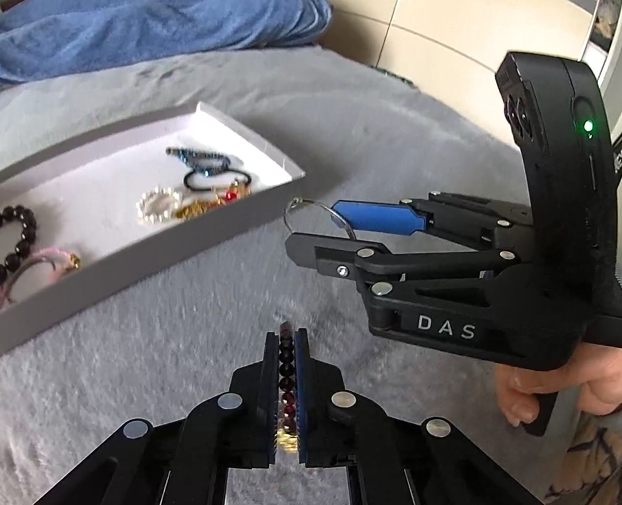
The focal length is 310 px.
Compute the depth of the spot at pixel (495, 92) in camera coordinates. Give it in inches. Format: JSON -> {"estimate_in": 39}
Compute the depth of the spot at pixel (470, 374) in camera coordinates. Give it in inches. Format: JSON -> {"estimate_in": 7}
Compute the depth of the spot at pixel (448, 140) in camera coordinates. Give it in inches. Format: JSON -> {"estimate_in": 21}
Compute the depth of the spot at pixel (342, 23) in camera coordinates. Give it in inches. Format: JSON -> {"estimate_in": 55}
